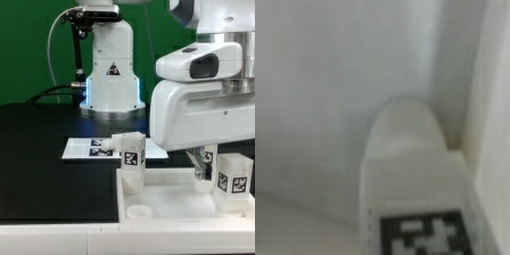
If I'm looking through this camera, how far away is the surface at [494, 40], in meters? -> Roughly 0.127 m.
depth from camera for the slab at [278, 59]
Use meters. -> Roughly 0.147 m.
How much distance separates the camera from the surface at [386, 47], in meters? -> The surface at [386, 47] sits about 0.146 m away.
